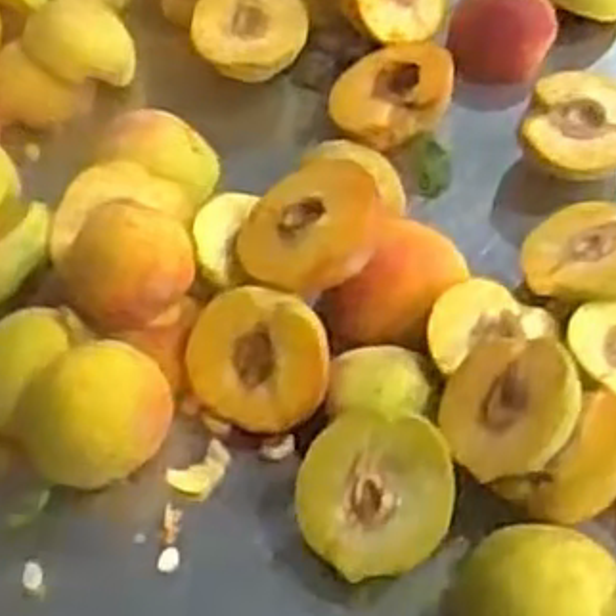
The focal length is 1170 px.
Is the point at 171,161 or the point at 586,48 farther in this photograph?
the point at 586,48

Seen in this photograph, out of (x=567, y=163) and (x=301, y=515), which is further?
(x=567, y=163)

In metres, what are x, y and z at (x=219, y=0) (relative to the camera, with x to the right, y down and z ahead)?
(-0.048, -0.166, 0.639)

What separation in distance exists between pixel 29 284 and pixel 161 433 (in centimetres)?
10.3

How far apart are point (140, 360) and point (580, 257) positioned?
0.667 feet

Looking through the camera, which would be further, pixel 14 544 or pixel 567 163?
pixel 567 163

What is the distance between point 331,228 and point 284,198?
0.032 m

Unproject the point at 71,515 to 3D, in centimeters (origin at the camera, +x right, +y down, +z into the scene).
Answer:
(-9.7, 8.6, 49.4)

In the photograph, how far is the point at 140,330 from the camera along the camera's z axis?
20.08 inches

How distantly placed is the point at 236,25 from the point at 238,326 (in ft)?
0.667

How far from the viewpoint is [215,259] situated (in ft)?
1.713

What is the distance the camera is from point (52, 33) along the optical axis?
628 mm

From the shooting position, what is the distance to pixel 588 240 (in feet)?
1.750

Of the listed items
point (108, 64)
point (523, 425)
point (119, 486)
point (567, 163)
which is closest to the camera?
point (523, 425)

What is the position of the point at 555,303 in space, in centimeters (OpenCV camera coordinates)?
(11.2, -0.2, 52.3)

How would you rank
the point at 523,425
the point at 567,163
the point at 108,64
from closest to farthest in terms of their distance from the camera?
the point at 523,425 → the point at 567,163 → the point at 108,64

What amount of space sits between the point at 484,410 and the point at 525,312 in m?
0.064

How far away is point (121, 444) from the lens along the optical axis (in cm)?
49.1

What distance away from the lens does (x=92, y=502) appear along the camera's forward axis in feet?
1.630

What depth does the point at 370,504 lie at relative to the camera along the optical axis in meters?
0.463

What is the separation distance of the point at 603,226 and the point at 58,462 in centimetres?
26.2

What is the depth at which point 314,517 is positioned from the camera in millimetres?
469

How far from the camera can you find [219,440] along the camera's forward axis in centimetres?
50.9
